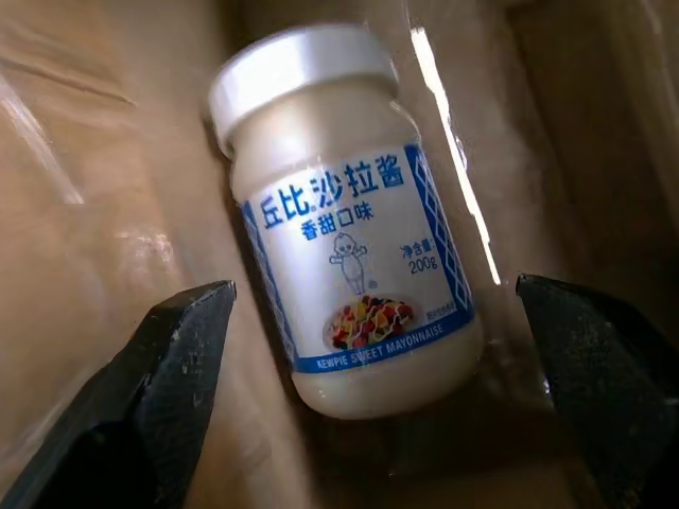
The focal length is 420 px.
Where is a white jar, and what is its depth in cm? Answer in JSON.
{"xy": [333, 186], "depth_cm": 10.0}
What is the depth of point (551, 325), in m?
0.09
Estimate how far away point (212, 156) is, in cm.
12.5
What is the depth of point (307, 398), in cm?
10.8
